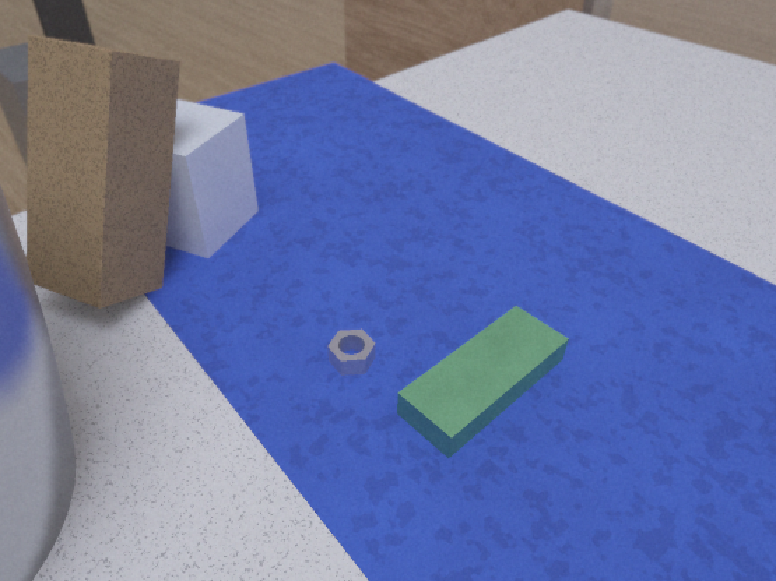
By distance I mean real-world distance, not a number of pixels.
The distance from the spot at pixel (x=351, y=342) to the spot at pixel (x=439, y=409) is 2.4in.
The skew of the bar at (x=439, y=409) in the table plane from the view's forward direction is 46°.
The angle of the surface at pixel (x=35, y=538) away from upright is 10°.
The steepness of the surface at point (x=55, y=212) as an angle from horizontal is 65°.
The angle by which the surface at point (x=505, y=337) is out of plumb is 90°.
